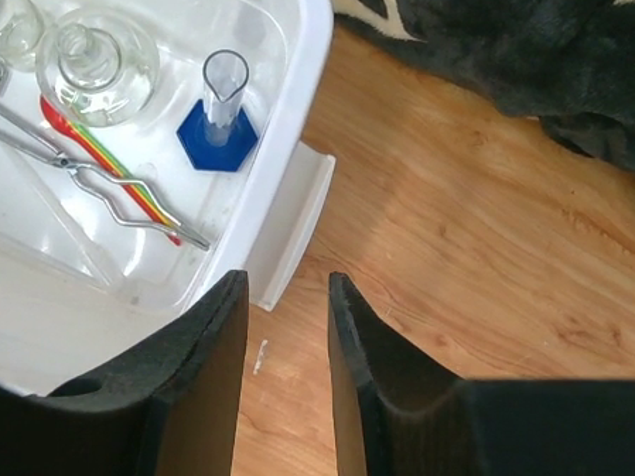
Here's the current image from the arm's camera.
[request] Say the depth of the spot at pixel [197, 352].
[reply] 3.5 in
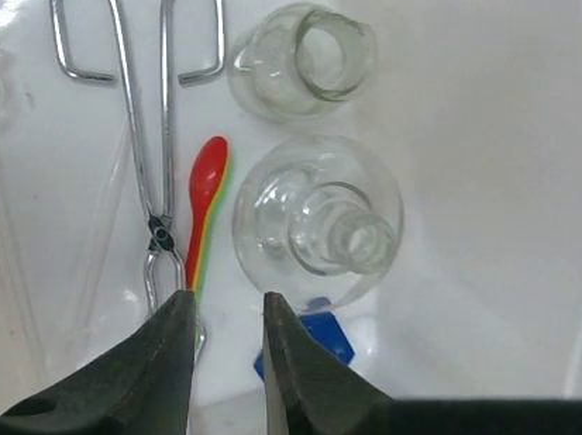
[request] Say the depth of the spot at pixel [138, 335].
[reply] 4.1 in
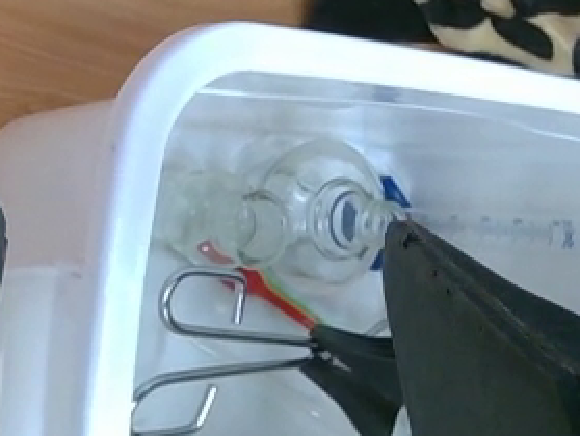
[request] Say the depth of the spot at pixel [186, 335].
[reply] 16.9 in
